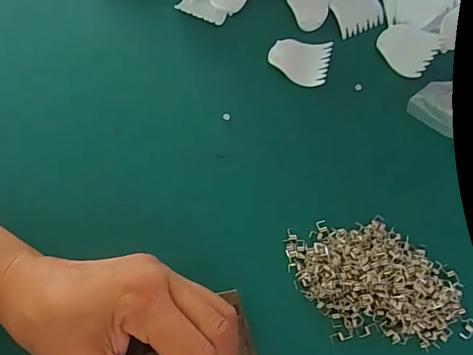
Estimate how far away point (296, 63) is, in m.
0.341
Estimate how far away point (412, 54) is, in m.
0.345
